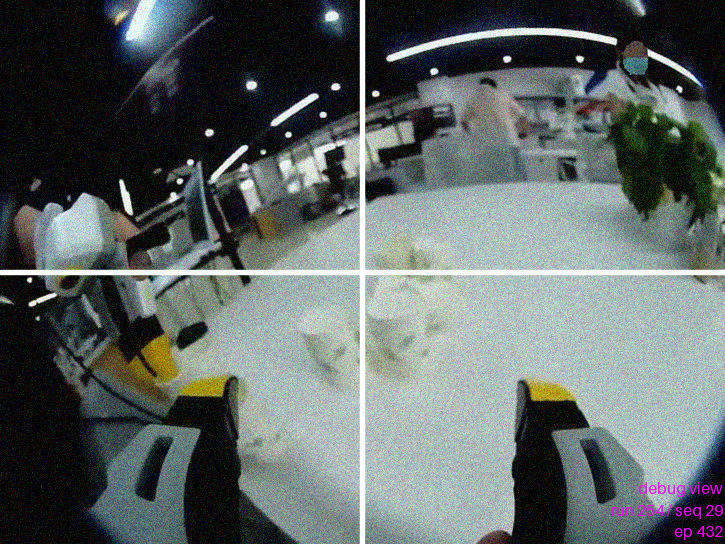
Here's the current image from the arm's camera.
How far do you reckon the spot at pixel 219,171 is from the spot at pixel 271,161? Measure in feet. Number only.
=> 4.6
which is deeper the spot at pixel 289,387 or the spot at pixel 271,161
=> spot at pixel 271,161
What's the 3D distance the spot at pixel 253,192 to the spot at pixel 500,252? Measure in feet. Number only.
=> 19.9
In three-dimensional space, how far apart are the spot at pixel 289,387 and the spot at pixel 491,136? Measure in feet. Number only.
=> 3.8
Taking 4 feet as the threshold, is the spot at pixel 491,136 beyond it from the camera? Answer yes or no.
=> No
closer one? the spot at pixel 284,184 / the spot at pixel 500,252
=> spot at pixel 500,252
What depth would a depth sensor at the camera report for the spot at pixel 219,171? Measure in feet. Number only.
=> 15.5
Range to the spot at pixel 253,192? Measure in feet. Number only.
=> 16.8
